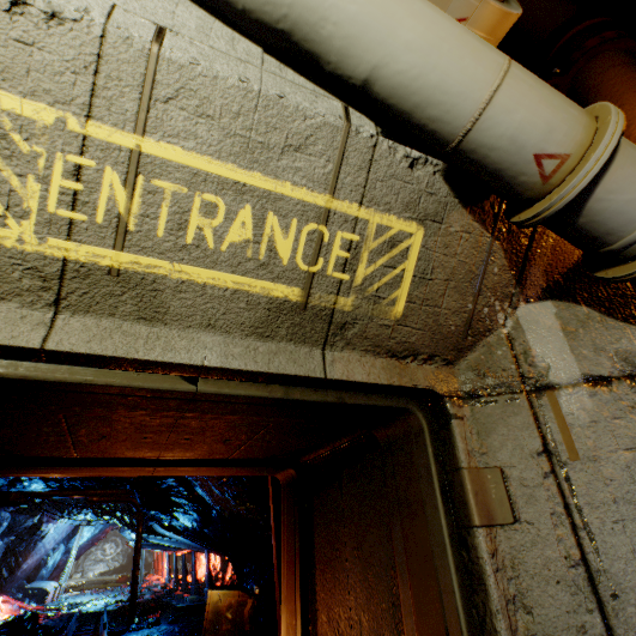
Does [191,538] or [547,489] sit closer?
[547,489]

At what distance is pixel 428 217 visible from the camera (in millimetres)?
1470

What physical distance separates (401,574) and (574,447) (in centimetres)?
86

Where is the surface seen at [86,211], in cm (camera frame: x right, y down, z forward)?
(-65, -31, 110)

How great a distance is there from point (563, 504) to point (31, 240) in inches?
75.3

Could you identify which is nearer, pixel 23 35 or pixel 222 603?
pixel 23 35

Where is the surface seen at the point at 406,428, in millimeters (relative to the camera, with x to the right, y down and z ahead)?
(398, 485, 1728)

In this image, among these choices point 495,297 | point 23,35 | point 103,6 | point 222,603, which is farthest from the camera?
point 222,603

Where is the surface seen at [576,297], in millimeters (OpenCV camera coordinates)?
(1189, -97, 1710)

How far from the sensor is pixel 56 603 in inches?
766

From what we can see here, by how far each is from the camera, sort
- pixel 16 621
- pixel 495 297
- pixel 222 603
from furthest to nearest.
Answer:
pixel 16 621
pixel 222 603
pixel 495 297

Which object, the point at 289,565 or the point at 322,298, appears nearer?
the point at 322,298

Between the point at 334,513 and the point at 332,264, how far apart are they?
64.4 inches

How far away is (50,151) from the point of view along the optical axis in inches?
40.8

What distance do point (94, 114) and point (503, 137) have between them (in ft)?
3.96

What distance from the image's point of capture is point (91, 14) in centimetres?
99

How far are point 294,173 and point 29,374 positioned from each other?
0.99 meters

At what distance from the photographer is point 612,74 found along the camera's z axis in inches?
110

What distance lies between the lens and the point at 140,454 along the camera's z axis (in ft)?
7.70

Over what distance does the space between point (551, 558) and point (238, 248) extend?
1489mm

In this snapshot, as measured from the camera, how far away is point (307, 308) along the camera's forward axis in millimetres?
1395

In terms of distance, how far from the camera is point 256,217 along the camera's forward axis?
4.12 feet

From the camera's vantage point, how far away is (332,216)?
134cm
